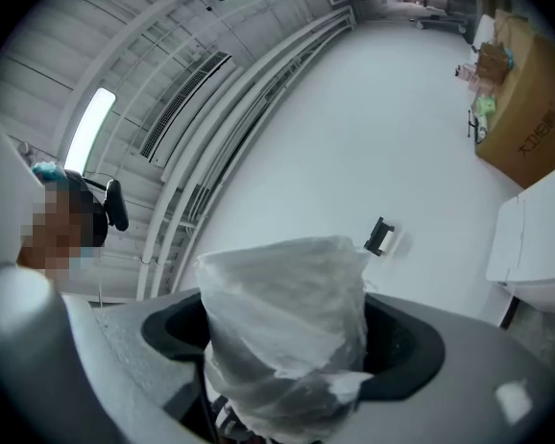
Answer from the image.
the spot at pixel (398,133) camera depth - 29.7 in.
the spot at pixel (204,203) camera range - 63.6 in.
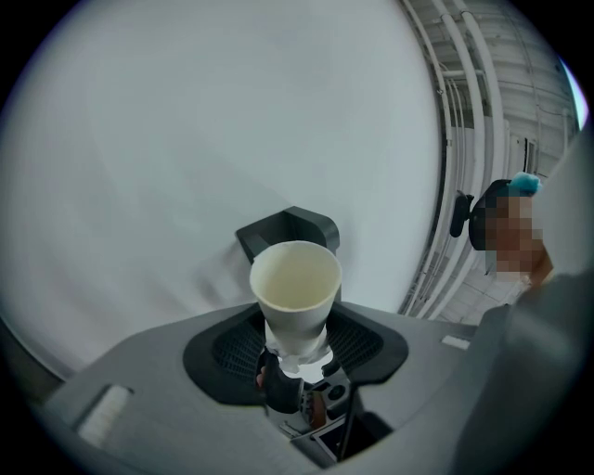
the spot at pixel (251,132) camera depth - 6.4 in.
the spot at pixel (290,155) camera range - 7.9 in.
